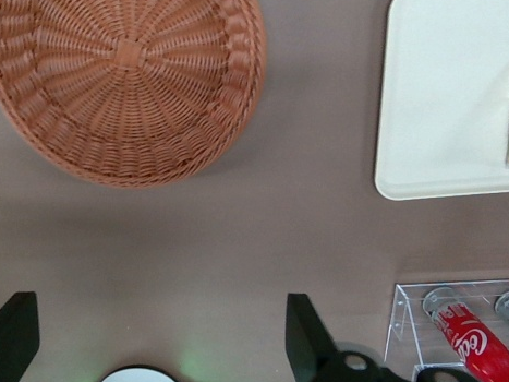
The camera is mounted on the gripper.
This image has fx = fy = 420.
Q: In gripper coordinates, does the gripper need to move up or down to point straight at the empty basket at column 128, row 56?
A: up
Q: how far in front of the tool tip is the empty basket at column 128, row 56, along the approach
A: approximately 33.7 centimeters
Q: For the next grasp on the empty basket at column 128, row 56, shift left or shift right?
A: left
